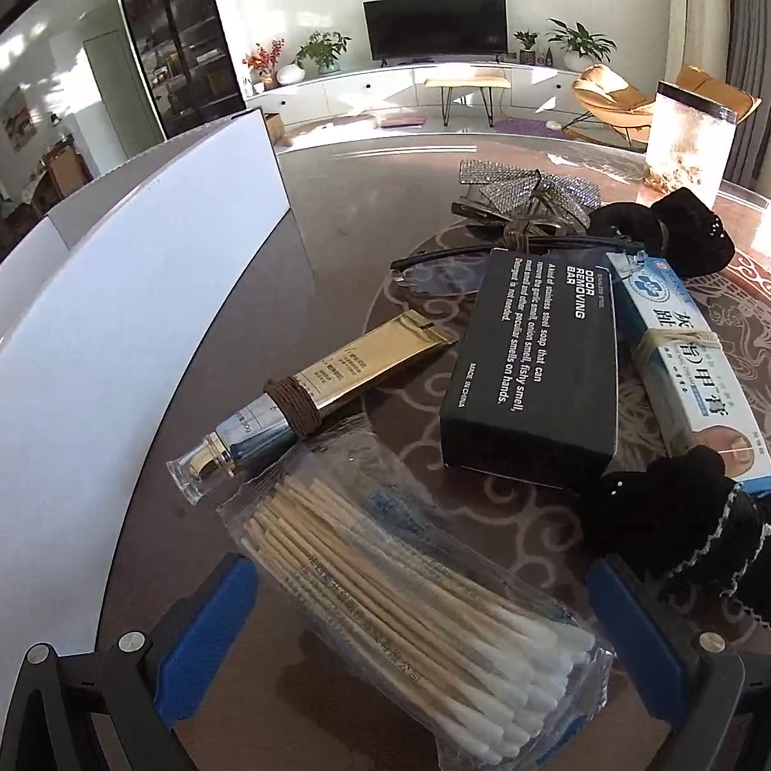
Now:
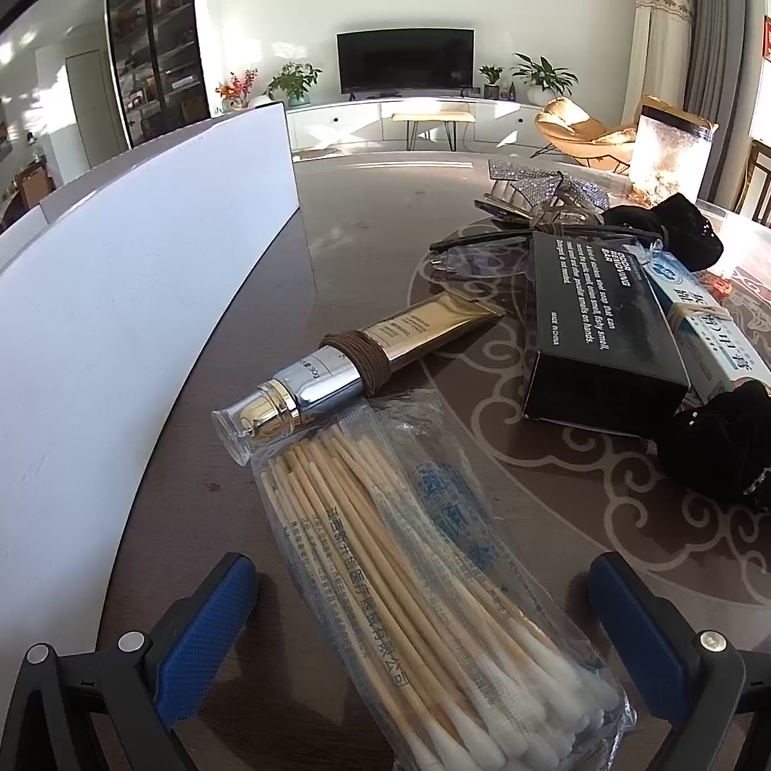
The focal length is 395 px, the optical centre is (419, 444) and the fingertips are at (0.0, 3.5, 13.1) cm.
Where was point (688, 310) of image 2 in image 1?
[664, 338]
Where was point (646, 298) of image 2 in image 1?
[599, 333]
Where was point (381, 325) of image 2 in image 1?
[318, 367]
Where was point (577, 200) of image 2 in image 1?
[557, 201]
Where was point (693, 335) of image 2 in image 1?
[663, 371]
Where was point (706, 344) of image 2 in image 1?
[675, 383]
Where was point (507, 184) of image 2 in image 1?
[480, 187]
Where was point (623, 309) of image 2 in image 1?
[561, 353]
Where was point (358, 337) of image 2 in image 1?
[290, 386]
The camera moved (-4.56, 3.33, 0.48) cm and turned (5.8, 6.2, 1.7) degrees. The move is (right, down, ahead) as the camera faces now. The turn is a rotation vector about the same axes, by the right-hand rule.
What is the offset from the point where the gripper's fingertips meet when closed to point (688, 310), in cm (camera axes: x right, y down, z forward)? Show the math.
In image 1: (664, 338)
Lens distortion: too large to triangulate
Depth by eye ~ 15.8 cm
Right of the camera ~ 13.7 cm
Down from the camera ~ -6.8 cm
From the fingertips = (right, down, depth) - fingertips = (13.7, -6.8, 15.8) - (0.0, 3.5, 13.1) = (13.7, -10.3, 2.7) cm
Would closing now pinch that exact spot? no
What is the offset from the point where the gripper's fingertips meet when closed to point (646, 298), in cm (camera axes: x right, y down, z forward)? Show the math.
In image 1: (599, 333)
Lens distortion: too large to triangulate
Depth by eye ~ 14.3 cm
Right of the camera ~ 9.9 cm
Down from the camera ~ -6.4 cm
From the fingertips = (right, down, depth) - fingertips = (9.9, -6.4, 14.3) - (0.0, 3.5, 13.1) = (9.9, -9.9, 1.2) cm
Would closing now pinch that exact spot? no
